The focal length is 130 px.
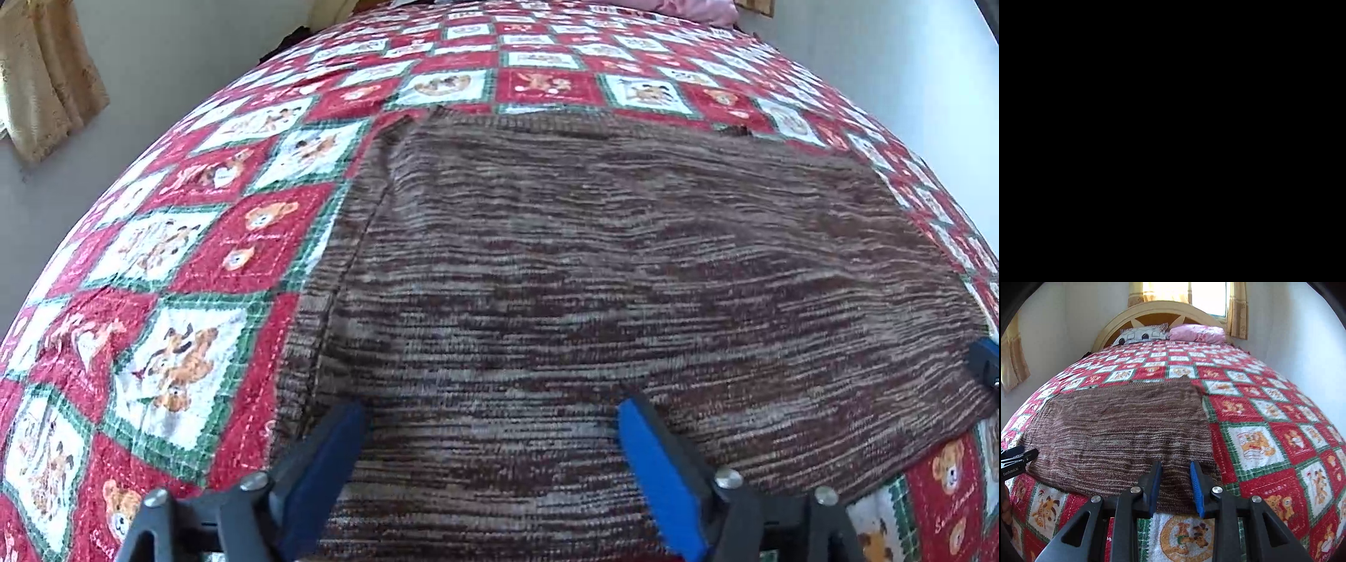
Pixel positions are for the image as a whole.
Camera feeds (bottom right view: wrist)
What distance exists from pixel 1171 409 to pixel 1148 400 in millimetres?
54

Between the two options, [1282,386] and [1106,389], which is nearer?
[1106,389]

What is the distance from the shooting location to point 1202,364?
437 mm

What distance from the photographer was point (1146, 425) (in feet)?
0.544

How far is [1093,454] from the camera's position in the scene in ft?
0.449

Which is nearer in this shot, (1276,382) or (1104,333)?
(1276,382)

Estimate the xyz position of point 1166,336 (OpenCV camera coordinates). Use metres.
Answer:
(-0.081, -0.964, 1.105)

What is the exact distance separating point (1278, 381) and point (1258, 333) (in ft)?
5.275

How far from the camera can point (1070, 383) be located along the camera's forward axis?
35.7 centimetres

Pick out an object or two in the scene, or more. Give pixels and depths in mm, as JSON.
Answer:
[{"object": "pink pillow", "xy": [1197, 333], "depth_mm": 996}, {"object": "knit", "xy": [1122, 428], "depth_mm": 165}, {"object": "grey pillow", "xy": [1141, 335], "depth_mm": 1082}]

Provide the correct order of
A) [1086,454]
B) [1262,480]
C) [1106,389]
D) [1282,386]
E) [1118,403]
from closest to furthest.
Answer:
[1262,480] → [1086,454] → [1118,403] → [1106,389] → [1282,386]

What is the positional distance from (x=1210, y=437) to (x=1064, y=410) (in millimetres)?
300

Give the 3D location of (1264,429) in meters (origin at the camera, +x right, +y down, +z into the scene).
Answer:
(0.140, -0.001, 0.174)

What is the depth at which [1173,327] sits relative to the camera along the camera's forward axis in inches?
48.64

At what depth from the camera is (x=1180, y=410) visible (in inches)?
7.48

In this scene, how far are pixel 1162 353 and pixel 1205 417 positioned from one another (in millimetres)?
546

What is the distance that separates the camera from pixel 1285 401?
278mm

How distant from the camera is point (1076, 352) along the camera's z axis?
1.319 metres
